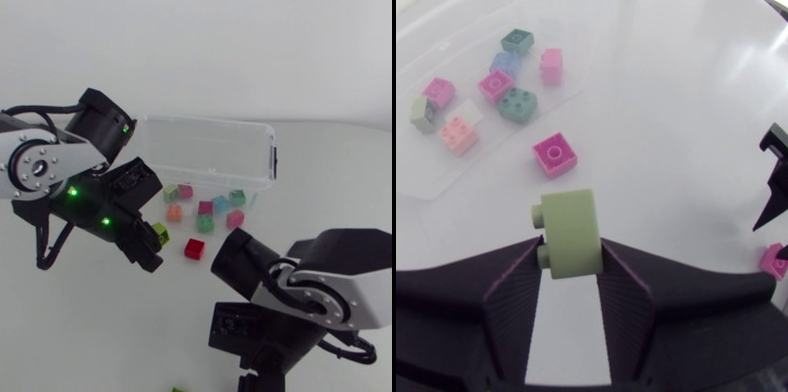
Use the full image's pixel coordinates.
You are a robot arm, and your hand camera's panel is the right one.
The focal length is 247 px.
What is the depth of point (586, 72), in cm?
28.9
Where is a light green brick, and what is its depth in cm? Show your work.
Location: (570, 231)
Endpoints: (561, 192), (572, 277)
Apparent size = √((572 − 561)² + (277 − 192)²) = 86 px
Actual size ≈ 3.3 cm
Distance = focal length × actual size / apparent size = 247 × 3.3 / 86 = 9.5 cm
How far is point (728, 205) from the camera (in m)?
0.231
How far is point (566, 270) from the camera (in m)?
0.088
